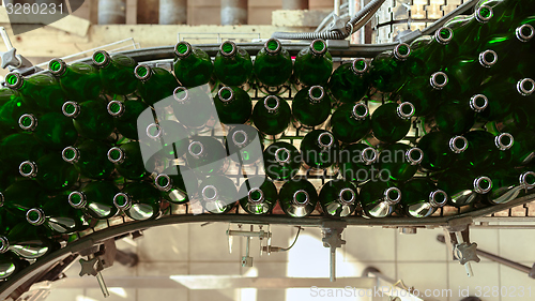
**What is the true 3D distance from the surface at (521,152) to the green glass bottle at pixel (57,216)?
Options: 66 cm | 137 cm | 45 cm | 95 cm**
95 cm

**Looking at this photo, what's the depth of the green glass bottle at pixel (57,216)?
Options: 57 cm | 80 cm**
80 cm

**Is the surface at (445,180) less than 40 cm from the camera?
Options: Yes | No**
No

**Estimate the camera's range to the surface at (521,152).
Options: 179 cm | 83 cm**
83 cm

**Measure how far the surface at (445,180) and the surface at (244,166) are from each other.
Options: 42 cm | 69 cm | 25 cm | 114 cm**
42 cm

